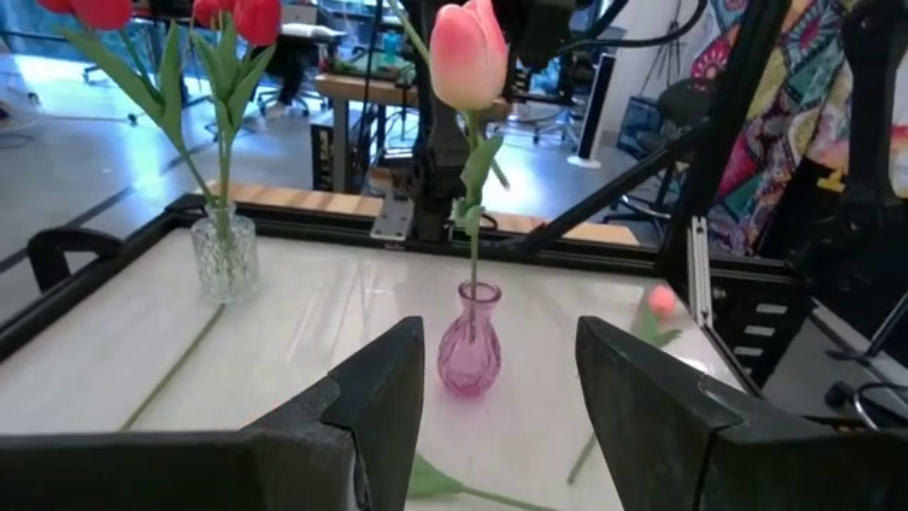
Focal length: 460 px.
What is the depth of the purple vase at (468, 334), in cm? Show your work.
True size ≈ 10.4 cm
Edge pixels: (468, 283), (468, 396)
Apparent size = 396 − 283 = 113 px
Distance = focal length × true size ÷ apparent size = 460 × 10.4 ÷ 113 = 42.3 cm
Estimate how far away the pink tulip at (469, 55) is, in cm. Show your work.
True size ≈ 3.2 cm
Edge pixels: (430, 55), (507, 55)
Apparent size = 507 − 430 = 77 px
Distance = focal length × true size ÷ apparent size = 460 × 3.2 ÷ 77 = 19.1 cm
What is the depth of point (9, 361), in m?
0.405
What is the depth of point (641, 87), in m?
4.017
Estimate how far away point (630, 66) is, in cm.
392.2
